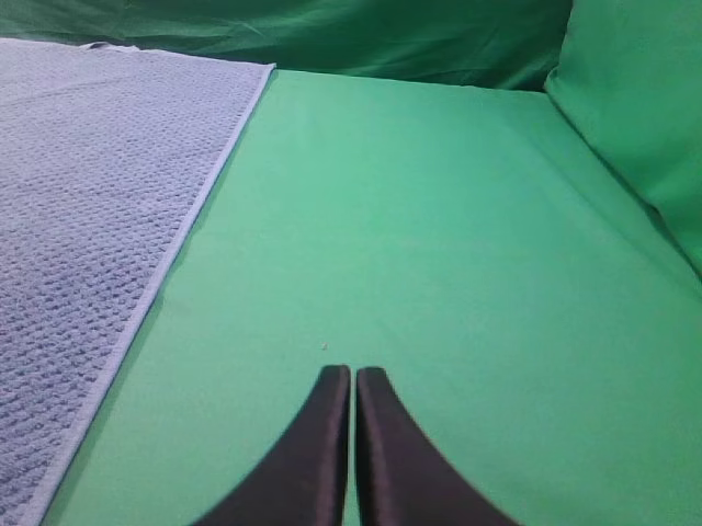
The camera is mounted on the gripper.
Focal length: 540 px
| farther target (the spot at pixel (606, 262), the spot at pixel (267, 329)) | the spot at pixel (606, 262) |
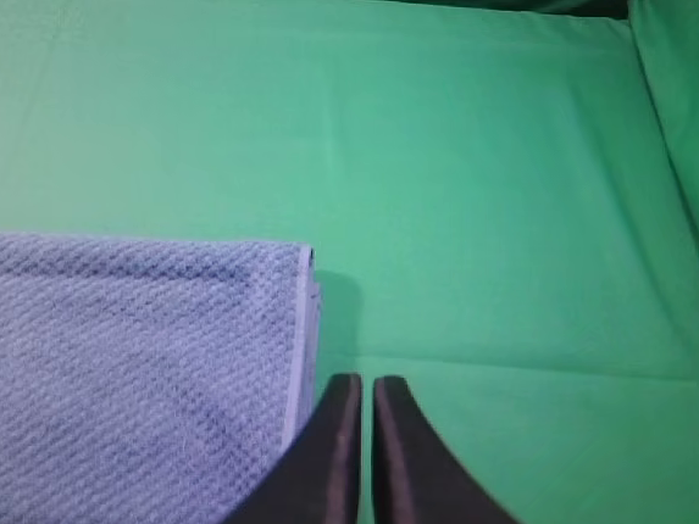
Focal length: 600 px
| farther target (the spot at pixel (276, 128), the spot at pixel (154, 456)) | the spot at pixel (276, 128) |
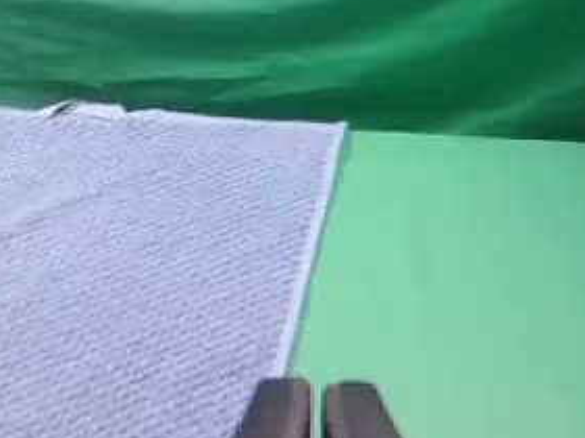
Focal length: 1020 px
| farther target (the spot at pixel (492, 351), the spot at pixel (309, 21)) | the spot at pixel (309, 21) |
